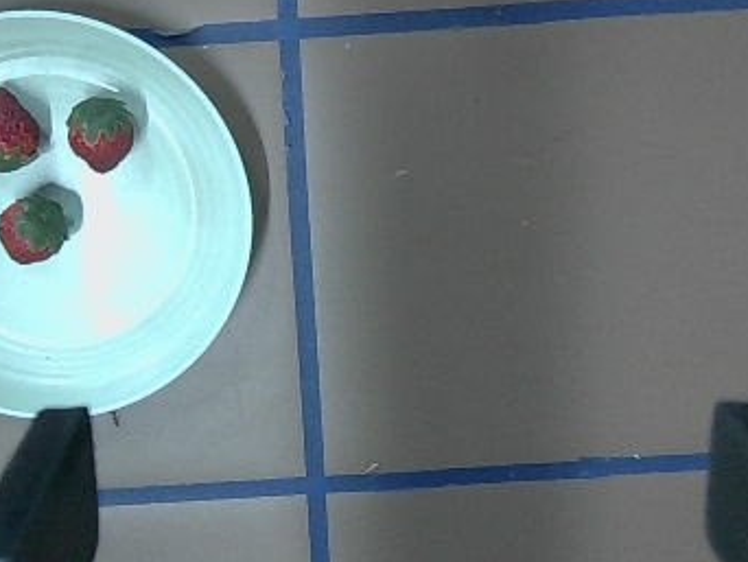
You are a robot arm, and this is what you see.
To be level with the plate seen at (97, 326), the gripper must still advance 0.33 meters.
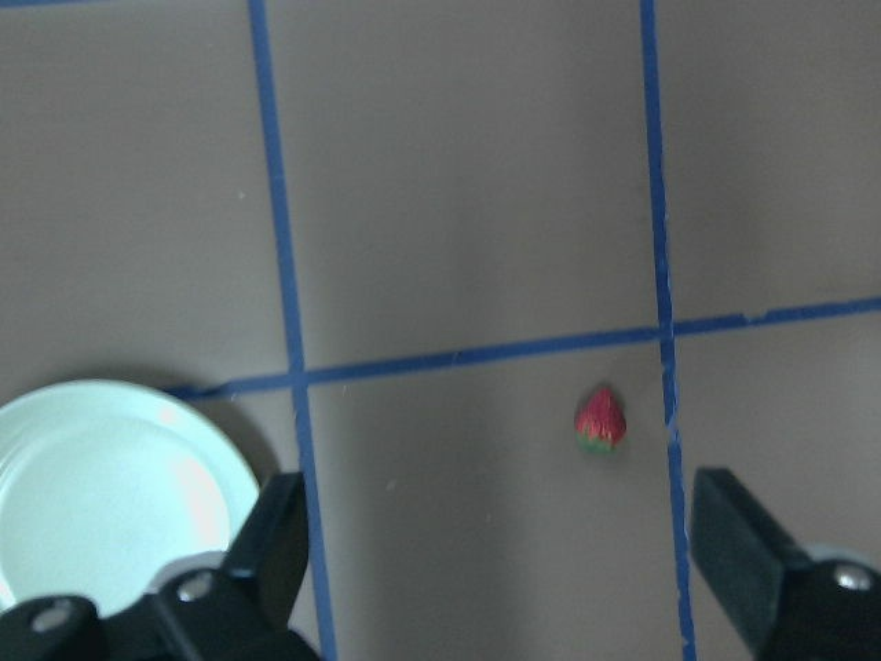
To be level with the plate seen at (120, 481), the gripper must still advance 0.21 meters.
